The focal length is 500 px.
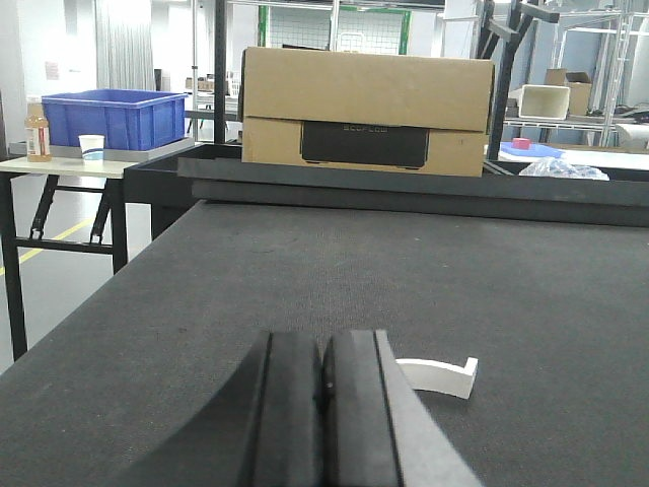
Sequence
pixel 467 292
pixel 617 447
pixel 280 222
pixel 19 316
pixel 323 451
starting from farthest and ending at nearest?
pixel 19 316, pixel 280 222, pixel 467 292, pixel 617 447, pixel 323 451

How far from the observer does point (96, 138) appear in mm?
1387

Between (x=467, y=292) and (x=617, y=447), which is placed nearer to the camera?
(x=617, y=447)

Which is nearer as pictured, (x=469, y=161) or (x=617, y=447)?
(x=617, y=447)

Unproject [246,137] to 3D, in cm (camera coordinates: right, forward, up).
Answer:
(-12.6, 97.2, 16.1)

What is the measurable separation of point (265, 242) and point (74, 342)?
0.329m

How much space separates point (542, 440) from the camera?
13.99 inches

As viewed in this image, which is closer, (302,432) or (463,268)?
(302,432)

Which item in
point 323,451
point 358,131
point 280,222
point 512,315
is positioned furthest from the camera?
point 358,131

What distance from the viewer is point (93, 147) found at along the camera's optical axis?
1383mm

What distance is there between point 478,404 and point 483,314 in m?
0.169

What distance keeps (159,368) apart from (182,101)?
4.861 ft

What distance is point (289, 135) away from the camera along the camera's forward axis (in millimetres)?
927

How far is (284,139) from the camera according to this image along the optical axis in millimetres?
928

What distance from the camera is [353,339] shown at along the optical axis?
0.106 m

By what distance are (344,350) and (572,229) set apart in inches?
35.66

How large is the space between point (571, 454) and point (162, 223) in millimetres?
1201

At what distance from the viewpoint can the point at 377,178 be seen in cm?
91.5

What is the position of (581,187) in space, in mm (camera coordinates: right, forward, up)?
(483, 908, 60)

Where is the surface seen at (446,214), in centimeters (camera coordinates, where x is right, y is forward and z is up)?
(25.1, 93.8, 1.1)

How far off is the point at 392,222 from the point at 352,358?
30.96 inches

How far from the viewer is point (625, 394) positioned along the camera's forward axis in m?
0.413

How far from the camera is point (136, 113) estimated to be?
144.5 centimetres
